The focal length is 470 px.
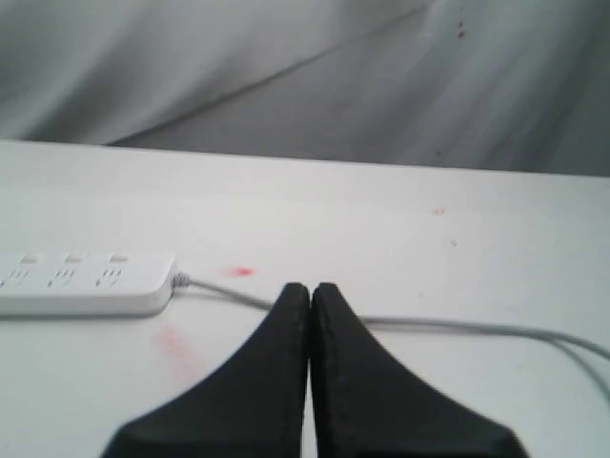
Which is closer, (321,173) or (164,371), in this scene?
(164,371)

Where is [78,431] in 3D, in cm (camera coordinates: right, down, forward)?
(-15.3, 15.1, 32.1)

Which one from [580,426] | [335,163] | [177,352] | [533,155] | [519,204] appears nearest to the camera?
[580,426]

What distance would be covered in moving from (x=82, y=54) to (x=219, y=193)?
590mm

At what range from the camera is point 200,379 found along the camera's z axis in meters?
0.362

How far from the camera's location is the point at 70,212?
59.6cm

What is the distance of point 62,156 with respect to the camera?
2.494 ft

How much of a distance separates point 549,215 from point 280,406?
0.608 meters

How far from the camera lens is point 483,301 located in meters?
0.443

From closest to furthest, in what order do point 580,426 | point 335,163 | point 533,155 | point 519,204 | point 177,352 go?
point 580,426
point 177,352
point 519,204
point 335,163
point 533,155

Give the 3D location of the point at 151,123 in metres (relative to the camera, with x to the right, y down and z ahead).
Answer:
(-0.350, -0.194, 1.077)

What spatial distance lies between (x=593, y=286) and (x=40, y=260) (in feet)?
1.744

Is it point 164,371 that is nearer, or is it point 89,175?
point 164,371

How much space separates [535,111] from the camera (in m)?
1.002

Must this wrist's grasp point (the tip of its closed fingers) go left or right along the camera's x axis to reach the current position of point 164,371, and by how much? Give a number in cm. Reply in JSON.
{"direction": "left", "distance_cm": 11.0}

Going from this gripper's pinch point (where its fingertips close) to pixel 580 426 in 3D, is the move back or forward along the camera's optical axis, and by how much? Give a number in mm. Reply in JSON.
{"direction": "forward", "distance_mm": 206}

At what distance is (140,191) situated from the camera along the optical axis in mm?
647

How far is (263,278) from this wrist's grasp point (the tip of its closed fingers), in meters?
0.359

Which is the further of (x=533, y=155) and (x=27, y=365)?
(x=533, y=155)

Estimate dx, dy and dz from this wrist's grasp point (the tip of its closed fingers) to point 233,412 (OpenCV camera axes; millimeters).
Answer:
(-10, -8, -60)

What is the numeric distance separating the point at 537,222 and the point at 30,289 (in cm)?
54.3

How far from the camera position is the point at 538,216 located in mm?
587

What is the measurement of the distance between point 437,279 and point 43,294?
362 mm

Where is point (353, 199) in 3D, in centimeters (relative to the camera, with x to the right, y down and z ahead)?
(6.5, -1.1, 62.4)

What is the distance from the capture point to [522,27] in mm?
926

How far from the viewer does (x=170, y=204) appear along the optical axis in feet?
2.014

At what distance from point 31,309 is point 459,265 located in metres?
0.408
